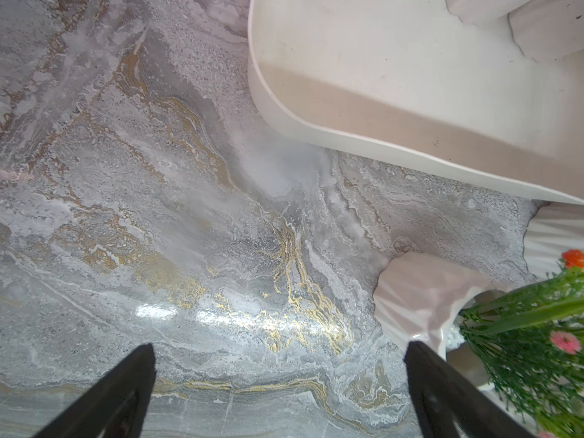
How far apart sideways are the gripper tips and the white flower pot near (565, 227), and in what direction?
Right 29.7 cm
How far forward must the end effector still travel before its fingertips draw level with the white flower pot near (565, 227)?
17.0 cm
